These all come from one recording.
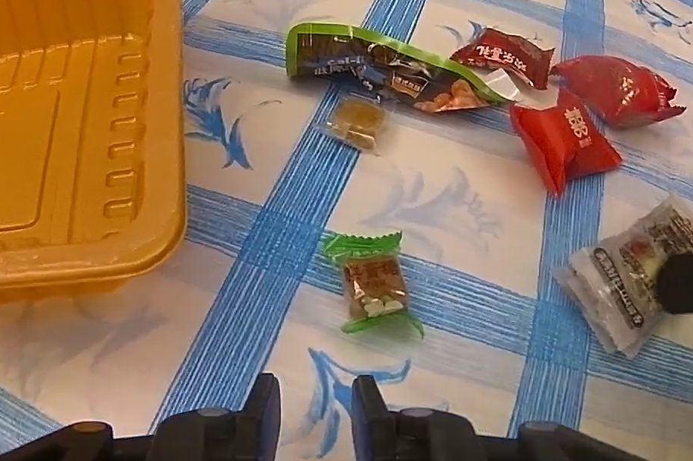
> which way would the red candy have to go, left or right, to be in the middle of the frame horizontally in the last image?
left
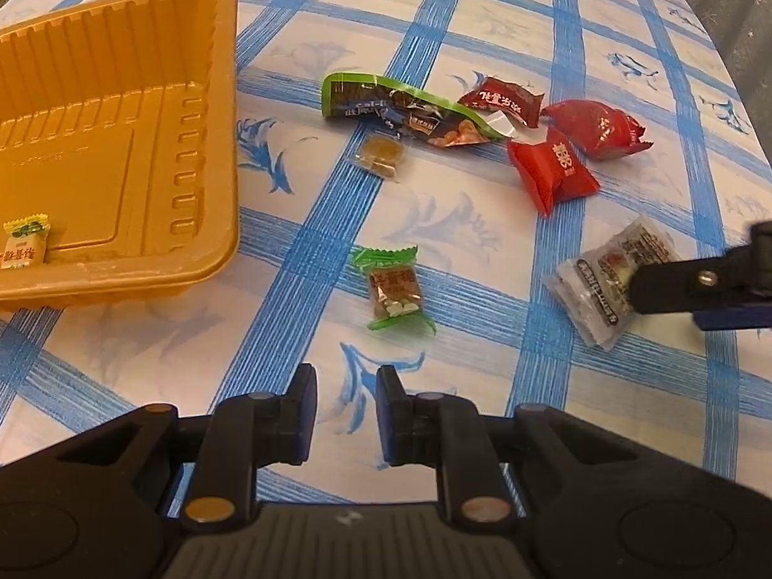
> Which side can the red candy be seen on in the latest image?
right
